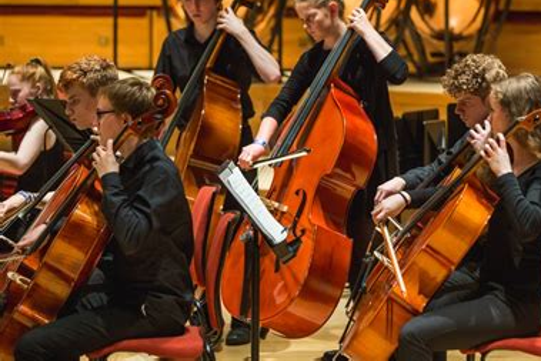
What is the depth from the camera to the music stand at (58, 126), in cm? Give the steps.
Edges: (34, 98), (79, 148)
Physical span across the view ≈ 21.1 cm
Span in pixels = √((79 - 34)² + (148 - 98)²) = 67 px
Focal length ≈ 2870 px
Depth = focal length · physical span / span in pixels = 2870 · 21.1 / 67 = 903.8 cm
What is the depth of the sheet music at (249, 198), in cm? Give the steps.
Edges: (222, 165), (282, 242)
Physical span across the view ≈ 24.8 cm
Span in pixels = √((282 - 222)² + (242 - 165)²) = 98 px
Depth = focal length · physical span / span in pixels = 2870 · 24.8 / 98 = 726.3 cm
